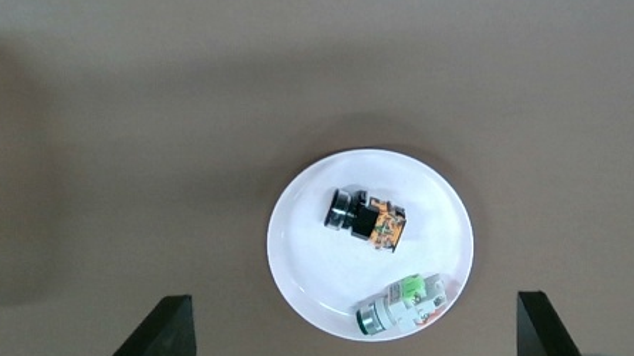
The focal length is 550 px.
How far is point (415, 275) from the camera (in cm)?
50.8
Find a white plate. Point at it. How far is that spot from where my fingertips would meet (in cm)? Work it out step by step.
Where the fingertips would meet: pixel (354, 304), depth ≈ 16.4 cm
White plate: pixel (326, 271), depth ≈ 50.8 cm
Ahead = object depth - fingertip depth = 50.8 - 16.4 = 34.4 cm
Right of the fingertips ≈ -4.9 cm
Down from the fingertips ≈ 9.5 cm
Distance = sqrt(ahead^2 + right^2 + down^2) = sqrt(34.4^2 + (-4.9)^2 + 9.5^2) = 36.0 cm
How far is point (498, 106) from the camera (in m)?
0.482
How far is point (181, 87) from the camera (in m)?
0.481
